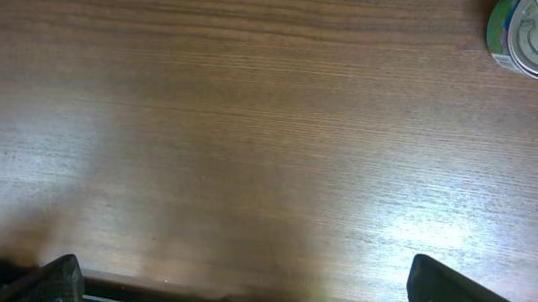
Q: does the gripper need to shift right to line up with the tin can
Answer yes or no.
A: yes
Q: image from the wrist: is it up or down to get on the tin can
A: up
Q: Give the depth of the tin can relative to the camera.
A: ~21.2 cm
